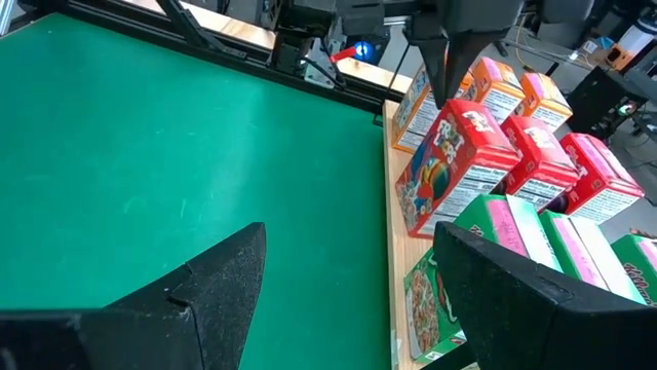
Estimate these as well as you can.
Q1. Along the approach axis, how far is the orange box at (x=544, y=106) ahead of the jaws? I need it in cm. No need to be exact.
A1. 28cm.

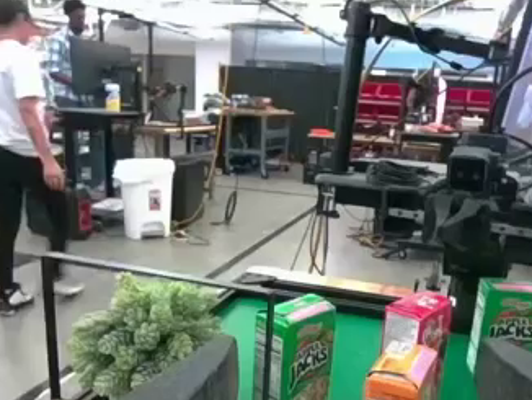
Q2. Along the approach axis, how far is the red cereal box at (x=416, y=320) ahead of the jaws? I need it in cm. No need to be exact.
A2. 37cm.

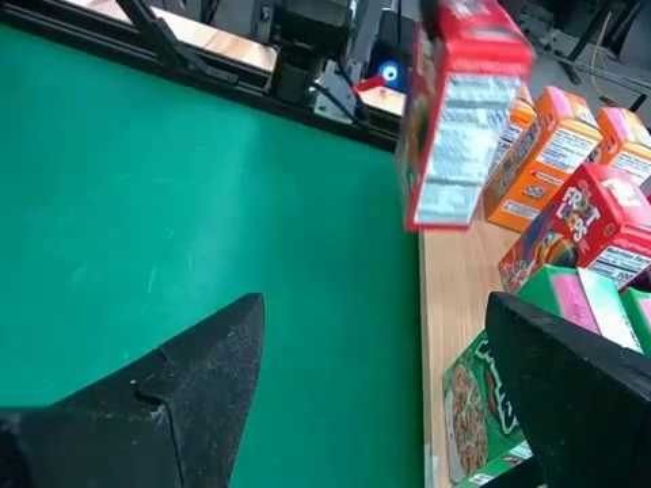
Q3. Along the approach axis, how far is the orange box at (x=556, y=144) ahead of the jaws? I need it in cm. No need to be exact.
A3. 28cm.

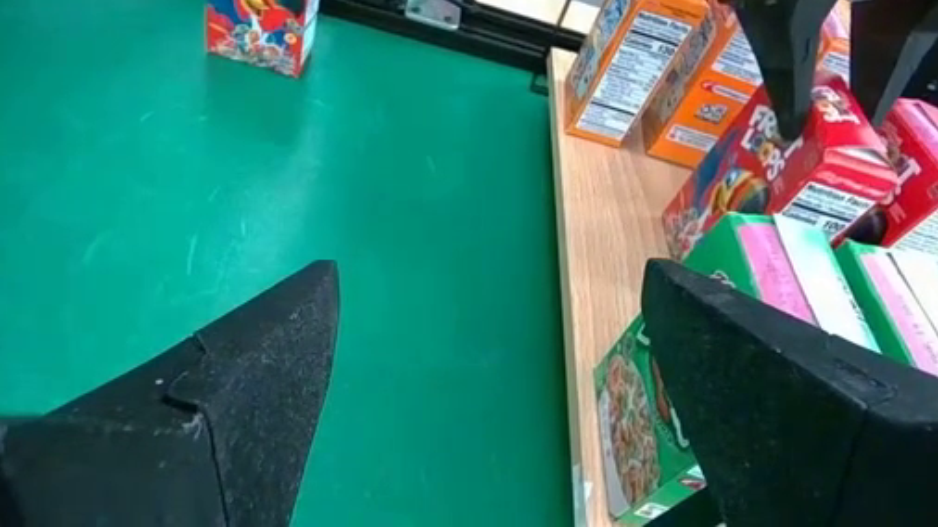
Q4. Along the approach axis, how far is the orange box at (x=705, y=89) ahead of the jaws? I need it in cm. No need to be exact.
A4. 30cm.

